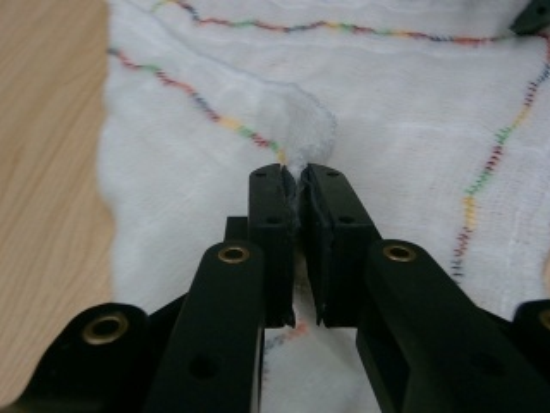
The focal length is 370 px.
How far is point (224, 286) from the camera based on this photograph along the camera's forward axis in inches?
2.71

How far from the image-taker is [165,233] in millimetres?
151

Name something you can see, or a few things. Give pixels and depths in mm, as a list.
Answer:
- white cloth (411, 110): 171 mm

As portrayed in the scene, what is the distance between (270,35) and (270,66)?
0.022 meters

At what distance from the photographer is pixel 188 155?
0.170 metres

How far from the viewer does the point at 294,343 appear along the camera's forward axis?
11.8cm

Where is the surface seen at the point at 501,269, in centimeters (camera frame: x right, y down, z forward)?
(8.3, 2.3, 13.7)

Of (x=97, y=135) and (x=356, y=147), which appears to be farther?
(x=97, y=135)

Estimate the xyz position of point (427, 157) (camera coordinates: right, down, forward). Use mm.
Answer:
(65, -21, 160)

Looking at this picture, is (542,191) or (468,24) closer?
(542,191)

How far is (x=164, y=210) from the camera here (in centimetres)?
15.8

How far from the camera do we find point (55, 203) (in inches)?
7.10

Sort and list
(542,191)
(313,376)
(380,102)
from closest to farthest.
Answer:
(313,376)
(542,191)
(380,102)

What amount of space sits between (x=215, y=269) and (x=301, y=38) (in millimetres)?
160

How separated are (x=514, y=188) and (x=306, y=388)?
11.2cm

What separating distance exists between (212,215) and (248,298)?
89 millimetres

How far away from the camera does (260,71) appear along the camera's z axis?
0.190 m

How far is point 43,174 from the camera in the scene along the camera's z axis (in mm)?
189
